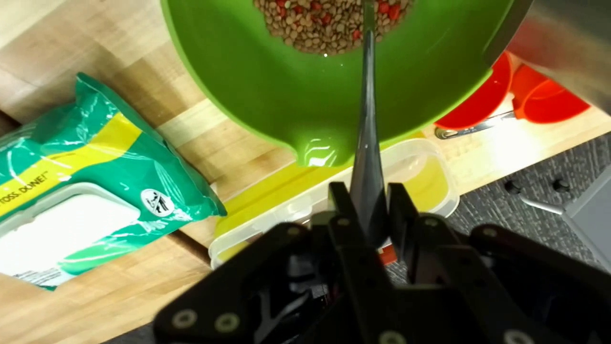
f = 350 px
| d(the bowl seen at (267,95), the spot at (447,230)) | 13.9 cm |
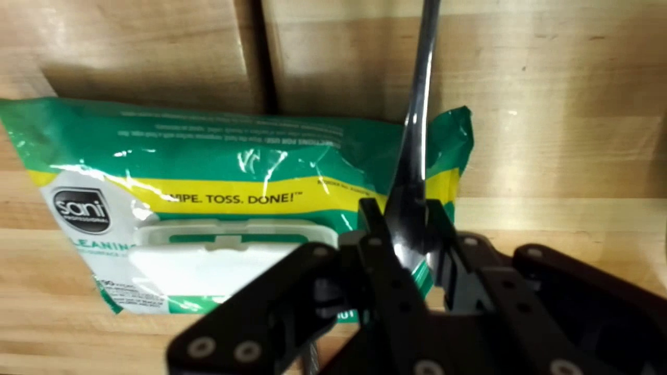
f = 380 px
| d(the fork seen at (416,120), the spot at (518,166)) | 9.7 cm |
